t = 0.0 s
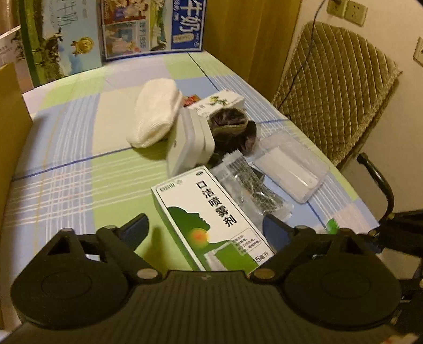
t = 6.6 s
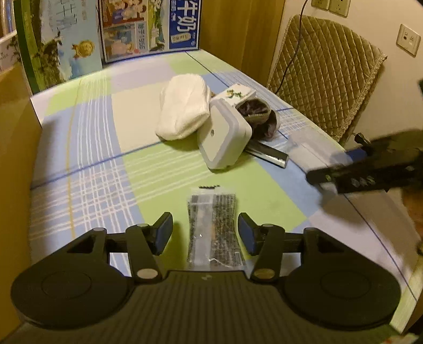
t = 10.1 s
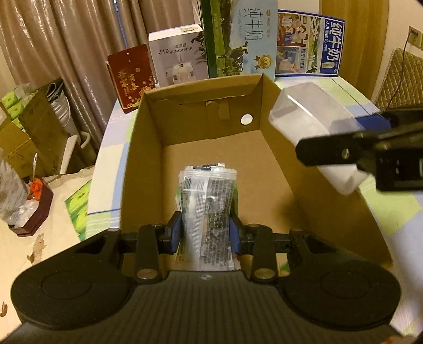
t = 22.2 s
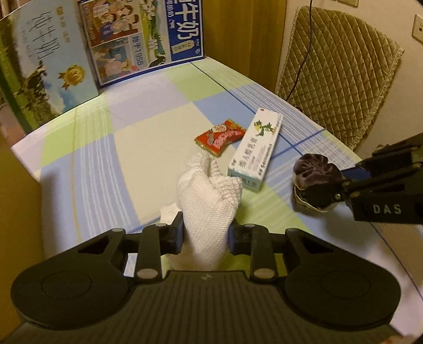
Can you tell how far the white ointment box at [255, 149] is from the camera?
226 millimeters.
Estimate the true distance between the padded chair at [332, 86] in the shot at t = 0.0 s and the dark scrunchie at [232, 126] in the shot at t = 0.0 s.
590 millimeters.
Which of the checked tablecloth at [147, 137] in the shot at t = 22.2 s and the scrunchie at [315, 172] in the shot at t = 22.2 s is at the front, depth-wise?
The scrunchie.
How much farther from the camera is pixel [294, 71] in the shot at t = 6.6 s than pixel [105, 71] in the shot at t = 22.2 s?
323 millimeters.
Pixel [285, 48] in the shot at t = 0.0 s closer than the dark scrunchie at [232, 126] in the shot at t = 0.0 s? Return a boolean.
False
